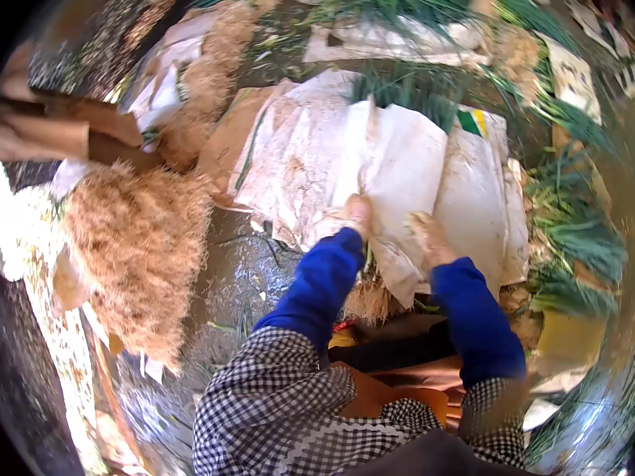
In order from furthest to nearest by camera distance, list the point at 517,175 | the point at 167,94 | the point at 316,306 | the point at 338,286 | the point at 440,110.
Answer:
the point at 167,94, the point at 440,110, the point at 517,175, the point at 338,286, the point at 316,306

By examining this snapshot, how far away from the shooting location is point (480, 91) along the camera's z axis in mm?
693

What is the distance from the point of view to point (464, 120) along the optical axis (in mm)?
720

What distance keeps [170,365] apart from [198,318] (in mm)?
395

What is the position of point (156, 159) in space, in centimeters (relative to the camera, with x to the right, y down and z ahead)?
(-74.1, -35.4, 89.1)

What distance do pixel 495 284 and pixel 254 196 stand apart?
0.874m

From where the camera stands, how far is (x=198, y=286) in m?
0.974

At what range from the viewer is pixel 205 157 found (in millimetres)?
937

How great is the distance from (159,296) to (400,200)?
873mm

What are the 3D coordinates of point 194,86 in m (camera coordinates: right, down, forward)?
(-0.604, -0.721, 0.894)

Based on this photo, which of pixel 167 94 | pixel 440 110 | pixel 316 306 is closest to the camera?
pixel 316 306

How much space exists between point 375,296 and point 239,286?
1.832 ft

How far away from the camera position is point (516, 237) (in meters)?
0.548

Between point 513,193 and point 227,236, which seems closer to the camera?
point 513,193

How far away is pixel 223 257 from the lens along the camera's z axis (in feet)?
3.096

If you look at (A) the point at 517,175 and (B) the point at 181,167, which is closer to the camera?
(A) the point at 517,175

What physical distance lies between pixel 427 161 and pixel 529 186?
1.237ft

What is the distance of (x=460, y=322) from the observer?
33.3cm

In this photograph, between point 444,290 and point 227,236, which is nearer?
point 444,290

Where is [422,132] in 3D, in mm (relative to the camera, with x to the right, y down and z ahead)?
(304, -314, 621)

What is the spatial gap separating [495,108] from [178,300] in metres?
1.581

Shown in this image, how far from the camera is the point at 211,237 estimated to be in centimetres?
96.0

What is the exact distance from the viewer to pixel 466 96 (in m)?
0.698
